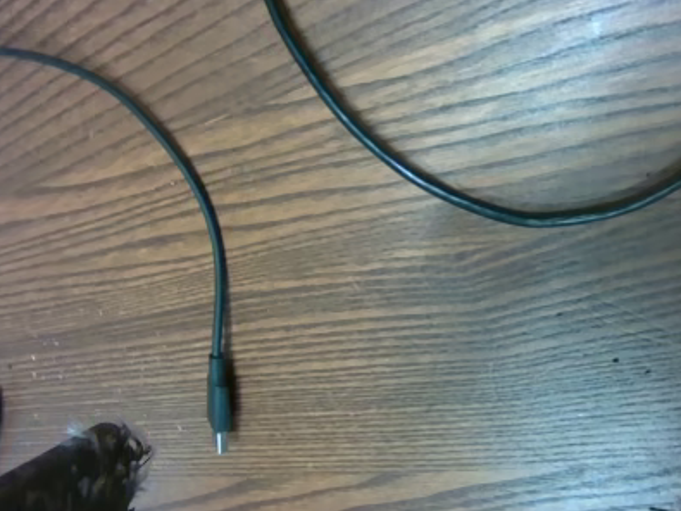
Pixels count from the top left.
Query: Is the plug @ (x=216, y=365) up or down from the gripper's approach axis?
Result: down
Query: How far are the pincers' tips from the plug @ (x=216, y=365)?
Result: 18.4 cm
